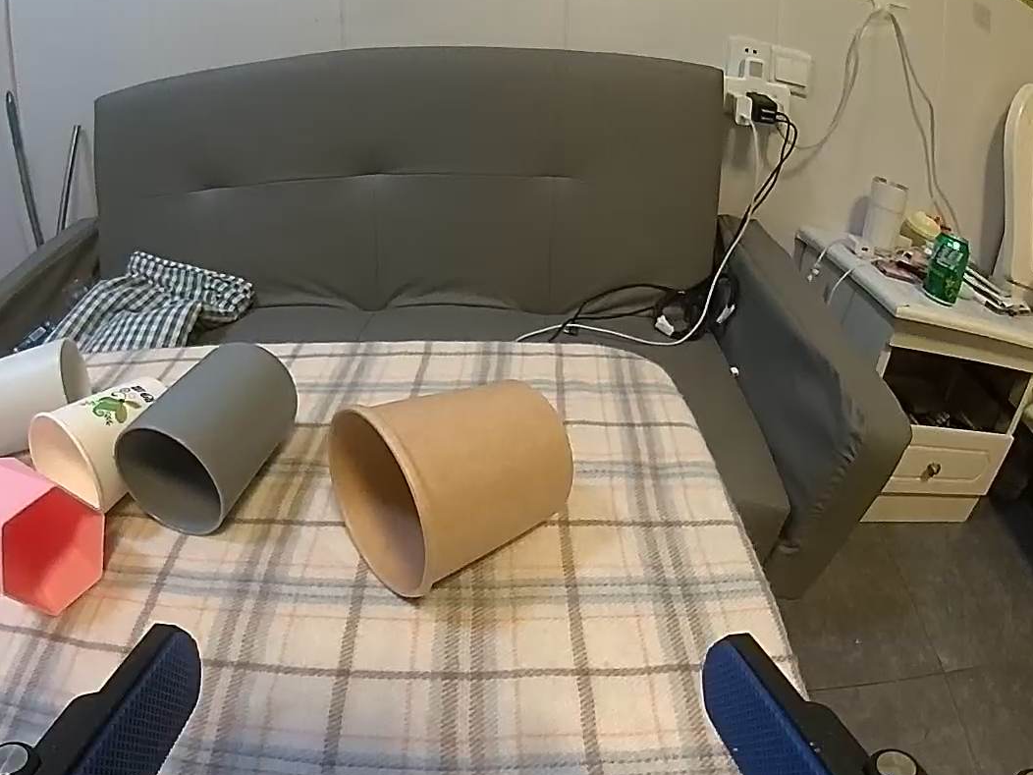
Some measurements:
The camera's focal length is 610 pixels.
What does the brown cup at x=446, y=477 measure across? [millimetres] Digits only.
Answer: 75
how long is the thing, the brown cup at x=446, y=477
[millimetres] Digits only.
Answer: 118
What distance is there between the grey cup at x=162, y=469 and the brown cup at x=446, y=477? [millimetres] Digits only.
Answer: 188
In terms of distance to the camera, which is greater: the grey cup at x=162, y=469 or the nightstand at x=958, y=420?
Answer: nightstand
